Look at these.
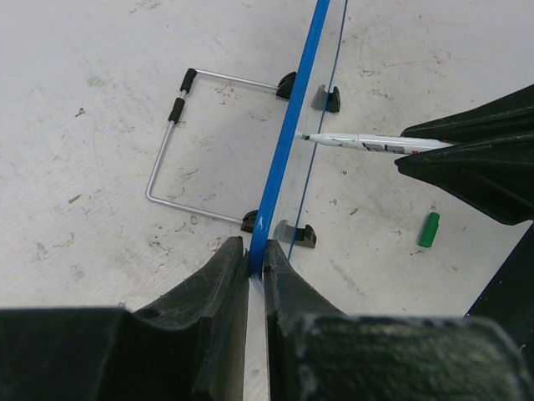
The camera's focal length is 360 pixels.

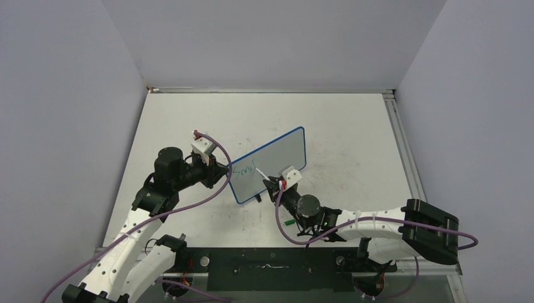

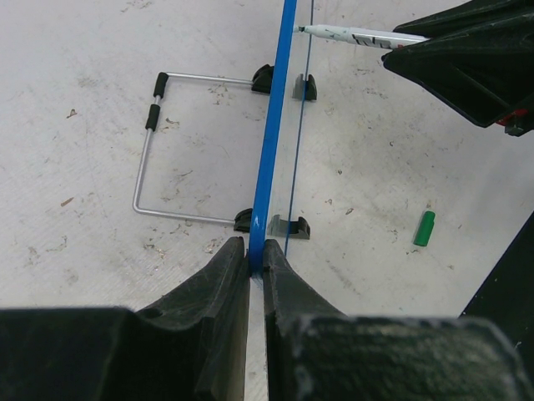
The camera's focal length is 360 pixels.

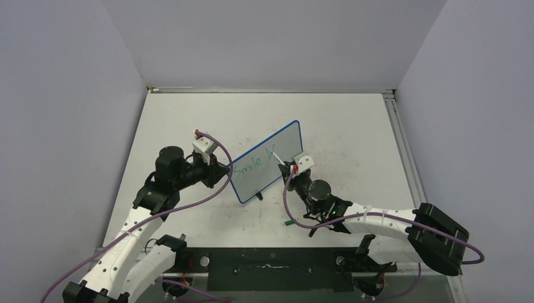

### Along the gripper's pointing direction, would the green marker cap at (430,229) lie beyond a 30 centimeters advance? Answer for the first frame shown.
No.

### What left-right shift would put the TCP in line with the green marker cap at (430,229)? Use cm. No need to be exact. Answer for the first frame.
right 18

